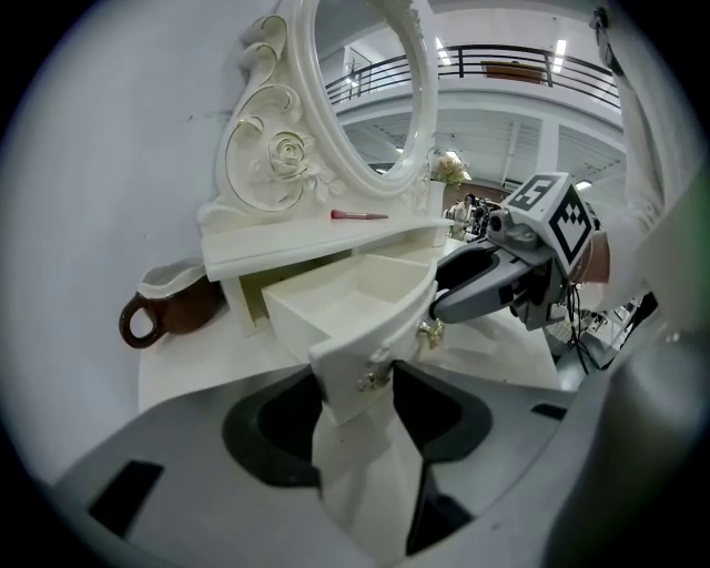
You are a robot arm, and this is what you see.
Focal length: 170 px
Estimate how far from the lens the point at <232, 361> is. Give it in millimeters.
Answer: 129
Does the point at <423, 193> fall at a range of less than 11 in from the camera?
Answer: No.
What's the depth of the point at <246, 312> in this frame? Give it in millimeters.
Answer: 146
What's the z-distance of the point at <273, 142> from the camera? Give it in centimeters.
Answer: 16.6
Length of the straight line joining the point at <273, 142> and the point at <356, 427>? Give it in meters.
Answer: 0.312
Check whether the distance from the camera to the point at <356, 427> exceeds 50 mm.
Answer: Yes.
